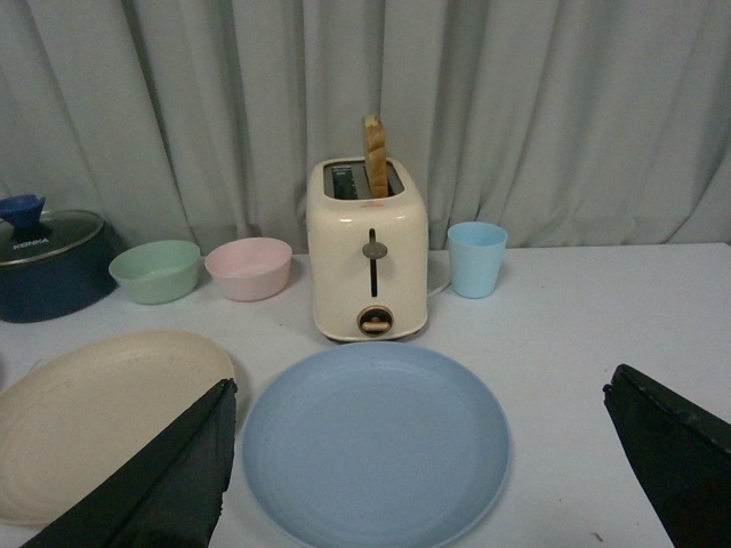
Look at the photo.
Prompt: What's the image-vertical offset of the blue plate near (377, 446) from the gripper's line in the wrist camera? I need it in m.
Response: down: 0.25

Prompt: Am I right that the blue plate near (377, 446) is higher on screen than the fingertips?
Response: no

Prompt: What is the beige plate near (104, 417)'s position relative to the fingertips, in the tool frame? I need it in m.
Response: left: 0.26, then down: 0.26, then forward: 0.23

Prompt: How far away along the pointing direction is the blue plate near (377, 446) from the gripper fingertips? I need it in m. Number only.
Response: 0.19

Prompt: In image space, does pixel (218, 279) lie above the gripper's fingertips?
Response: yes

